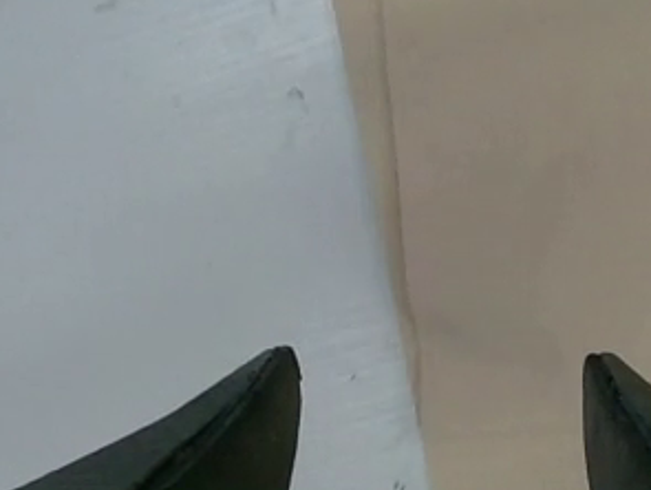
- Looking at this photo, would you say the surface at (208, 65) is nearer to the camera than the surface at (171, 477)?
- nope
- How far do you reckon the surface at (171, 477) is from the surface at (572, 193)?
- 25.6 cm
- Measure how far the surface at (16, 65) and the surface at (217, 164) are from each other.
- 7.8 cm
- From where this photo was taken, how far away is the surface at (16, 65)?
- 33.3 cm
